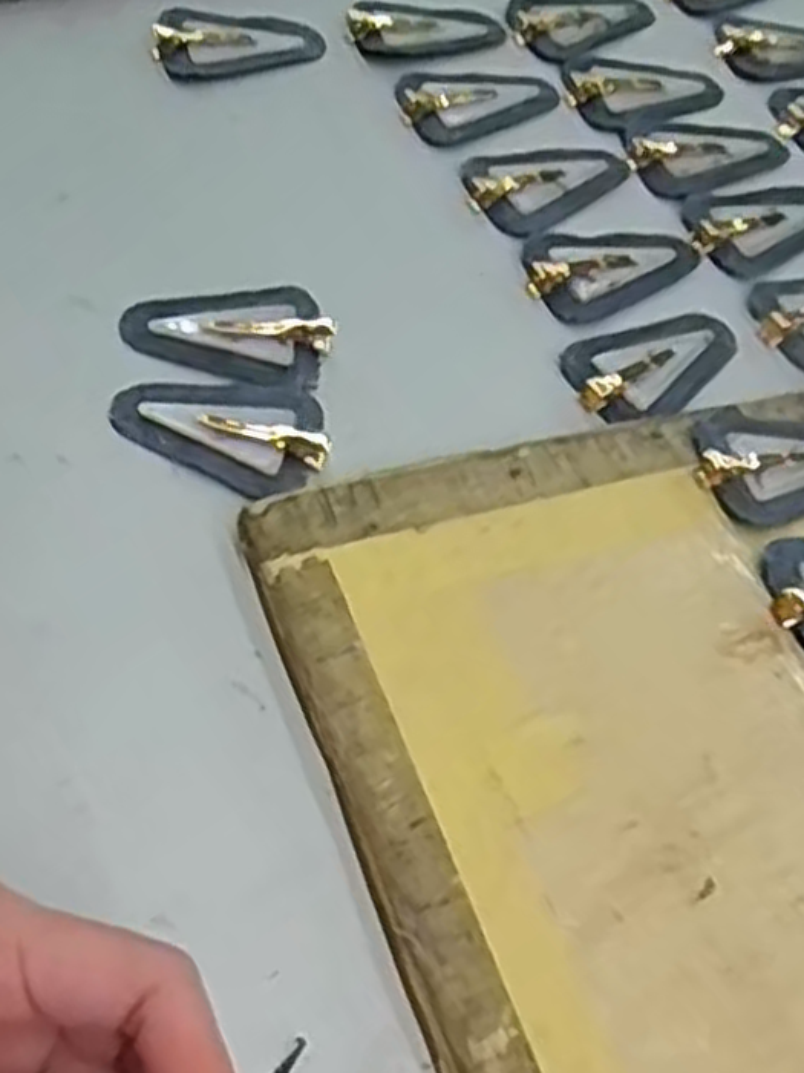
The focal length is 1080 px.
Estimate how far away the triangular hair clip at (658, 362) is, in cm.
37.5
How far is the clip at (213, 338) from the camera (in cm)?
36.5
